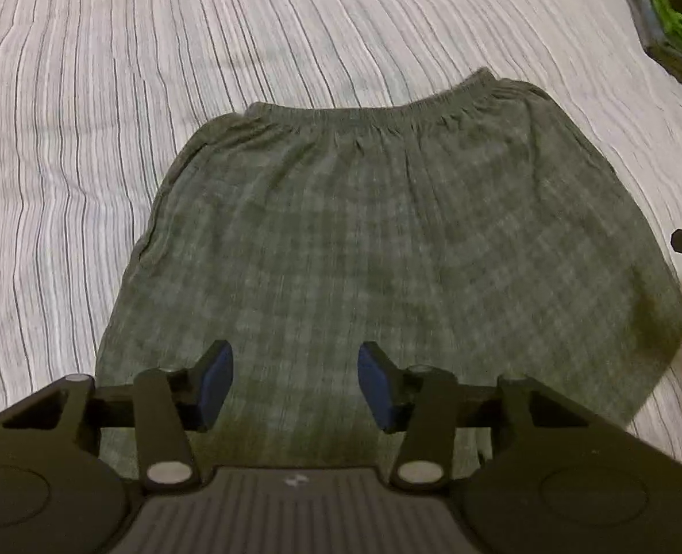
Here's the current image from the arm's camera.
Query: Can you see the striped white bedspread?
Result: Yes.
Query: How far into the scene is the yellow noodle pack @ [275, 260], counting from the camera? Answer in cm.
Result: Not visible.
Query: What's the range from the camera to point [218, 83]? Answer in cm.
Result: 37.1 centimetres.
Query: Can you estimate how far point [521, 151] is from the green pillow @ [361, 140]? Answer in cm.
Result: Not found.
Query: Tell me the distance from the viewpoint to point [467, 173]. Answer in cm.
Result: 35.9 centimetres.
